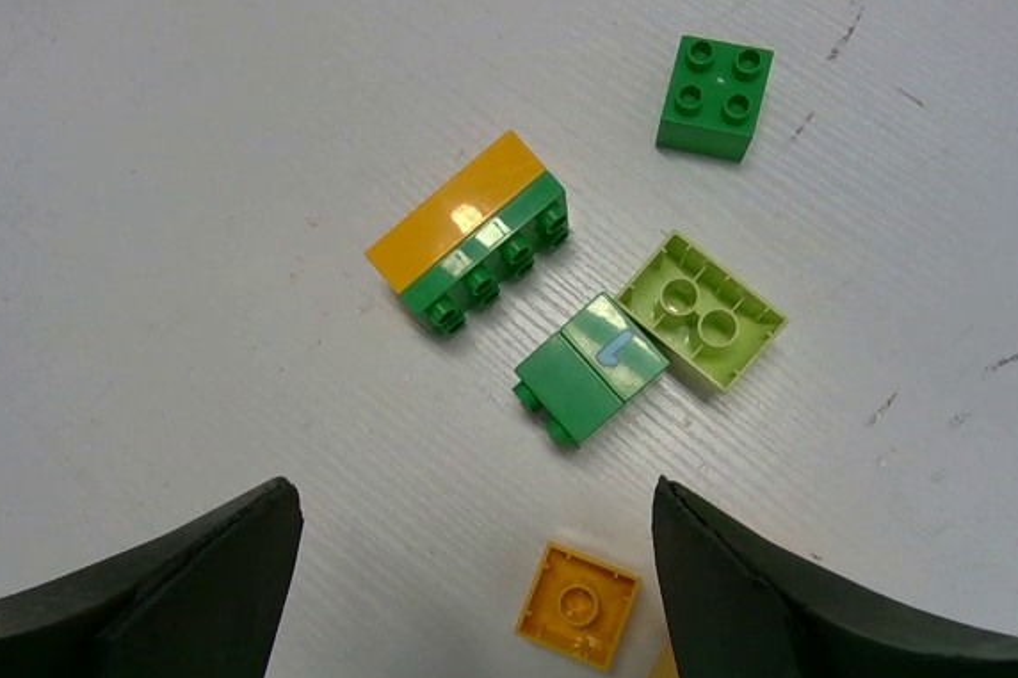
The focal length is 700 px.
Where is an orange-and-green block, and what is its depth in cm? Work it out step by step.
Pixel: (474, 239)
Edge pixels: (402, 298), (551, 174)
Span in pixels = √((551 - 402)² + (298 - 174)²) = 194 px
True span ≈ 6.3 cm
Distance from the camera = focal length · true span / span in pixels = 700 · 6.3 / 194 = 22.7 cm
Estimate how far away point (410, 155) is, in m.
0.27
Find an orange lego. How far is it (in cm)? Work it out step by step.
Pixel: (581, 600)
Edge pixels: (532, 587), (625, 624)
Span in pixels = √((625 - 532)² + (624 - 587)²) = 100 px
True span ≈ 3.2 cm
Distance from the camera = focal length · true span / span in pixels = 700 · 3.2 / 100 = 22.4 cm
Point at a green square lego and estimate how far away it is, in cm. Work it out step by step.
Pixel: (719, 79)
Edge pixels: (668, 87), (758, 108)
Span in pixels = √((758 - 668)² + (108 - 87)²) = 92 px
True span ≈ 3.1 cm
Distance from the camera = focal length · true span / span in pixels = 700 · 3.1 / 92 = 23.6 cm
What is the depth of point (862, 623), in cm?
7.6
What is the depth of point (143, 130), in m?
0.28
